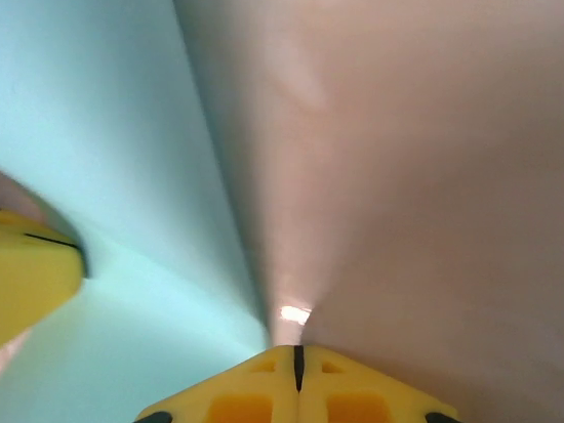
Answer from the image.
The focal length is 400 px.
When you look at this photo, can you tell me which of the two, pixel (240, 383) or pixel (192, 262), is positioned farther away from the camera that took it? Tell me briefly.
=> The more distant is pixel (192, 262).
How far does pixel (177, 60) lie from the point of view of this shot? Tell me briefly.
=> Pixel (177, 60) sits about 0.092m away.
Need to know the nearer one: pixel (510, 251) or pixel (210, 149). Tell me briefly.
=> The nearer one is pixel (510, 251).
Tell me the distance between the camera and pixel (365, 248). Tell me briefly.
=> 0.080m or so.
Pixel (362, 153) closer than 0.055m to the lens? Write 1 for yes and 0 for no.
=> 0
Estimate the real-world distance between pixel (365, 248) and pixel (210, 149). Tell me briefly.
=> Around 0.042m, point to point.
In three-dimensional space, how far apart are pixel (177, 60) and pixel (362, 153)? Tell me briefly.
=> Somewhere around 0.048m.
